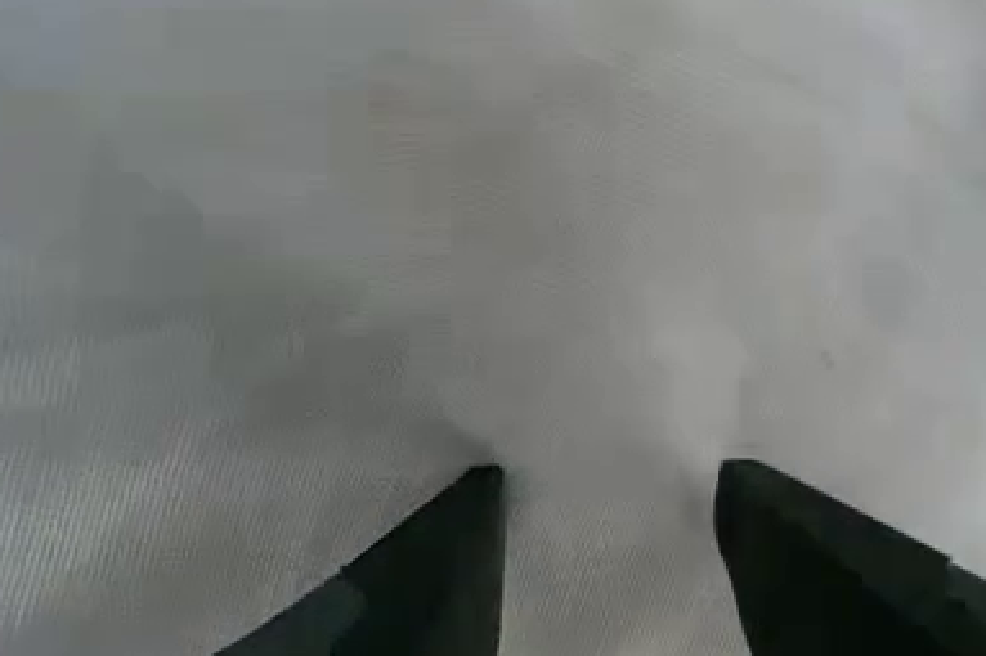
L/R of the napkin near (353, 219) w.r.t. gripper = left
